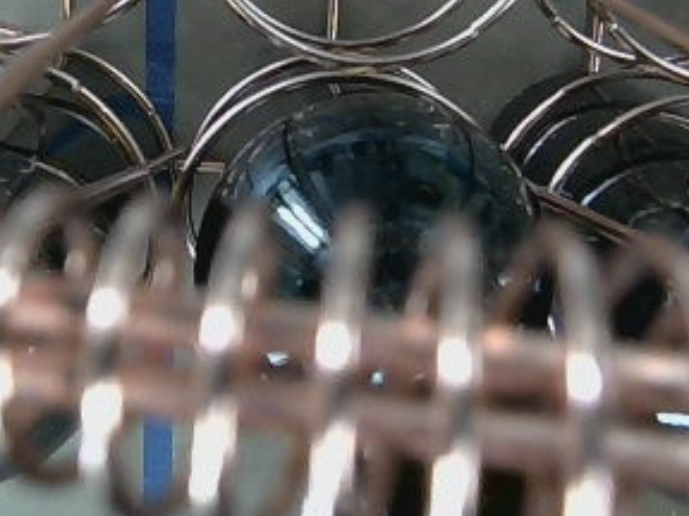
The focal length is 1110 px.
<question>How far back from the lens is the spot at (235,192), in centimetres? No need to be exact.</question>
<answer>approx. 24 cm</answer>
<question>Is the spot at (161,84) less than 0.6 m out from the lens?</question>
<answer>yes</answer>
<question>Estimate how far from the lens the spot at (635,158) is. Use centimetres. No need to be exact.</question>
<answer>approx. 26 cm</answer>
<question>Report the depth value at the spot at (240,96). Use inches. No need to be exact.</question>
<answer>approx. 13 in</answer>
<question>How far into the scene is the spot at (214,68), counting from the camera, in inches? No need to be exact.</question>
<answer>approx. 14 in</answer>
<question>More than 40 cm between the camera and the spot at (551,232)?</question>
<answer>no</answer>
